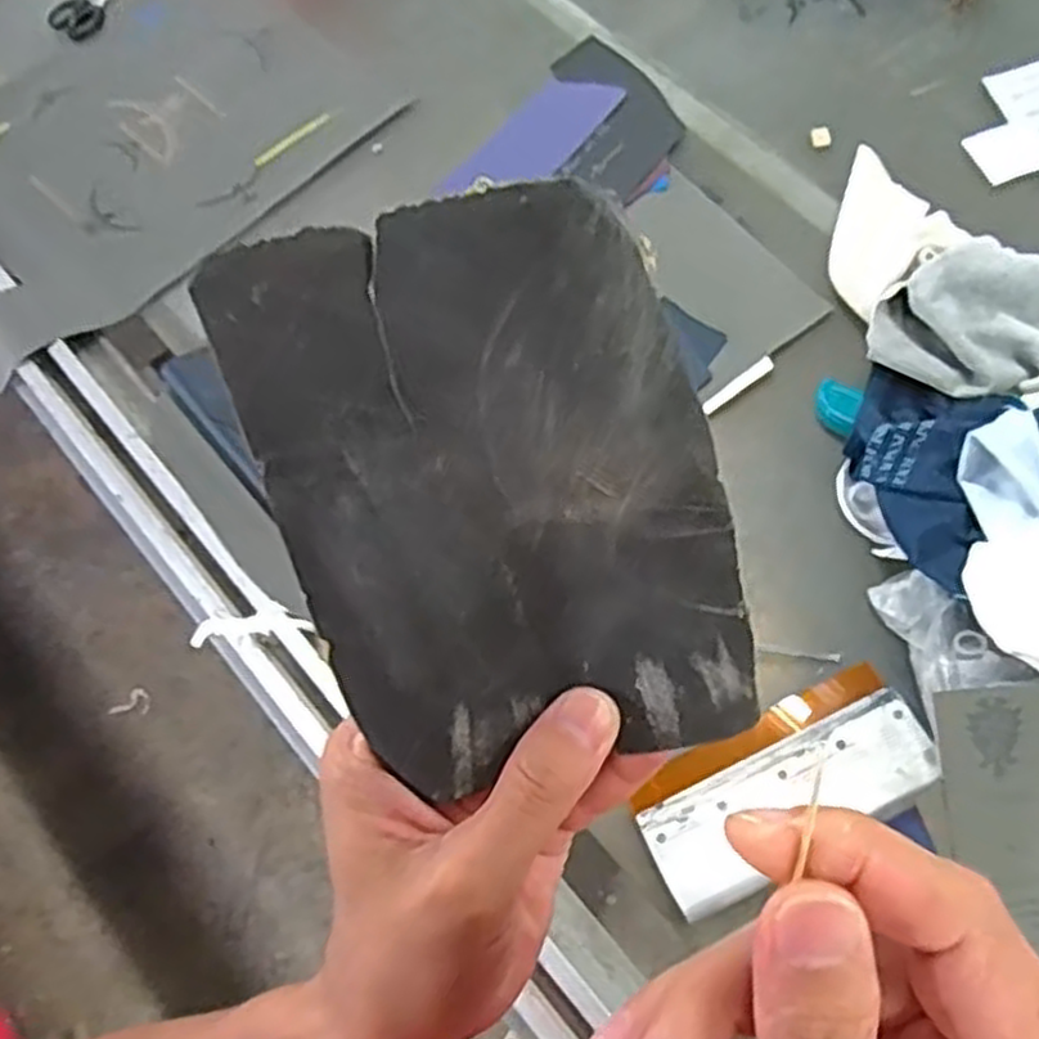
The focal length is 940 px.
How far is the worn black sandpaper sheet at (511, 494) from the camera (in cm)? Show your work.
Edges: (422, 202), (624, 754)
Real size ≈ 14.8 cm
Size in the image = √((624 − 422)² + (754 − 202)²) = 588 px
Depth = focal length × real size / size in the image = 940 × 14.8 / 588 = 23.7 cm
